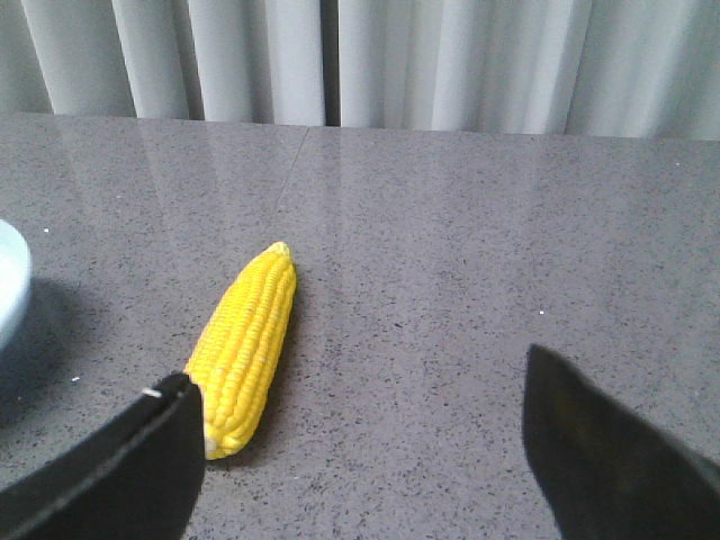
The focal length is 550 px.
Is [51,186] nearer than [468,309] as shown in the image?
No

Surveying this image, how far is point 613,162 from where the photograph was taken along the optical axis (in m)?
0.608

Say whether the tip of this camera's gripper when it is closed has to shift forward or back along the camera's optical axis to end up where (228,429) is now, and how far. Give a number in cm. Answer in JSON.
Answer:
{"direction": "forward", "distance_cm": 16.3}

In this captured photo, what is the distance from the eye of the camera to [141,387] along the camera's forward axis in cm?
34.5

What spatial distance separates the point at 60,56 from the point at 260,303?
0.525m

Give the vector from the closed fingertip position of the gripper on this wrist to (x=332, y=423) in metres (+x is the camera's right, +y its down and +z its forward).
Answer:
(-0.017, 0.065, 0.207)

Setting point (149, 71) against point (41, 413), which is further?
point (149, 71)

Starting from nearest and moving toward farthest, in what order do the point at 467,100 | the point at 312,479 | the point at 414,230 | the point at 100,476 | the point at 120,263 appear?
the point at 100,476 → the point at 312,479 → the point at 120,263 → the point at 414,230 → the point at 467,100

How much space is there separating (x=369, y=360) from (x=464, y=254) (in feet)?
0.480

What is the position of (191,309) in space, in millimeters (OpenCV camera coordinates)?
(-120, 38, 404)

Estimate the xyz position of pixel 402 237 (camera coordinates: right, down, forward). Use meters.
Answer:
(0.040, -0.017, 0.484)

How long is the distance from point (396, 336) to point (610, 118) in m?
0.462

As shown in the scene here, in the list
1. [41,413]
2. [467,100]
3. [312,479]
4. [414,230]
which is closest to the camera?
[312,479]

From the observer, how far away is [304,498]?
0.936 ft

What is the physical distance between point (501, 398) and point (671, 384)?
10.9cm

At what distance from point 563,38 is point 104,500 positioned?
654 millimetres

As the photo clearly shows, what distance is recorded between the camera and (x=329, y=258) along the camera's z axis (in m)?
0.460

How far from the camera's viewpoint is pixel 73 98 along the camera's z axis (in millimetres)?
709

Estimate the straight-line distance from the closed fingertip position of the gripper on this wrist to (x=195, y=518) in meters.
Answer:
0.205

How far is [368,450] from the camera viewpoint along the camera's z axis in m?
0.309

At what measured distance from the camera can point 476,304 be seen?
1.353ft

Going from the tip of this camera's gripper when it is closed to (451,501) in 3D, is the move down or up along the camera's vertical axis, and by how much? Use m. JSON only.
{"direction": "down", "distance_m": 0.093}

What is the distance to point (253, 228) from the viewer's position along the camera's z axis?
1.621ft

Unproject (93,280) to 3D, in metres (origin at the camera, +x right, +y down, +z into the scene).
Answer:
(-0.202, 0.018, 0.430)

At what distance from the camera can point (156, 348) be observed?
37.2 centimetres

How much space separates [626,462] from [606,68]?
0.668 meters
